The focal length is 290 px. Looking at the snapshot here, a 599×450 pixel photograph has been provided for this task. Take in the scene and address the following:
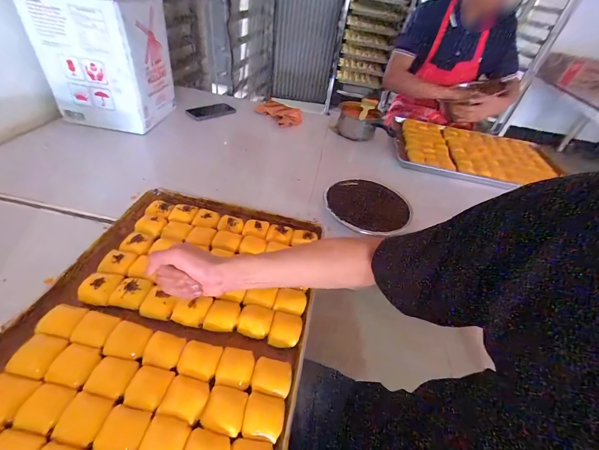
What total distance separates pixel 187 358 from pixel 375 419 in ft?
0.946

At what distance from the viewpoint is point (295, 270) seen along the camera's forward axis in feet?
1.385

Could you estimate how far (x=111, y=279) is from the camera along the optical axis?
45.7 centimetres

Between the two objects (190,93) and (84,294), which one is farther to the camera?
(190,93)

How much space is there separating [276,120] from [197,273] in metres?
0.806

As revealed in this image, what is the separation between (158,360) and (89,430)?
93mm

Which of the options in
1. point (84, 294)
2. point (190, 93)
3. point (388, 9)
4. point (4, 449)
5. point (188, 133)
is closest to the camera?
point (4, 449)

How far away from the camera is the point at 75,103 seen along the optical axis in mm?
798

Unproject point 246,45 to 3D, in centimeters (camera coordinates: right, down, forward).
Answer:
(-26.8, -90.7, 144.5)

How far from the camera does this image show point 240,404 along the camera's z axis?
35.9 cm

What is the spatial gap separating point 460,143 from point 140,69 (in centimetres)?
106.3

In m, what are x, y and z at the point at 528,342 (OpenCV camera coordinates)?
(0.265, 0.136, 0.329)

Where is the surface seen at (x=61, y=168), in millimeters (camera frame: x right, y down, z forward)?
(-672, -159, 805)

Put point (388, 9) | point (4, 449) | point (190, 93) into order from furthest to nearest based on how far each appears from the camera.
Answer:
point (388, 9), point (190, 93), point (4, 449)

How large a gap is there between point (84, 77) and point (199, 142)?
1.113 feet

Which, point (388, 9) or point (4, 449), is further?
point (388, 9)

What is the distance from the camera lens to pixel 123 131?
0.856 metres

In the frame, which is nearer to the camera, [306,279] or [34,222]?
[306,279]

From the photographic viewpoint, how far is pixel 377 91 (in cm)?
257.2

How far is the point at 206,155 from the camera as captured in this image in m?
0.989

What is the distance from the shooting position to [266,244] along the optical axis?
56.2cm

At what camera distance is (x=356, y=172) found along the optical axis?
3.244ft

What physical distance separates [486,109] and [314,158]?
675mm
